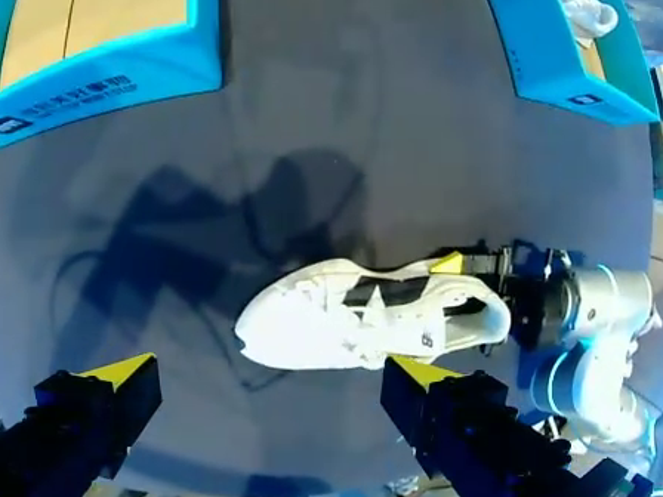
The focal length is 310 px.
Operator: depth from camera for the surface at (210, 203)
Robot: 319 mm
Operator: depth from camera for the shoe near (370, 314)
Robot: 289 mm
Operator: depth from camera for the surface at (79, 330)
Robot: 311 mm
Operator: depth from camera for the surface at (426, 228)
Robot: 372 mm
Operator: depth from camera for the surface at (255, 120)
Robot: 311 mm
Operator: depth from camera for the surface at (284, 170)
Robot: 328 mm
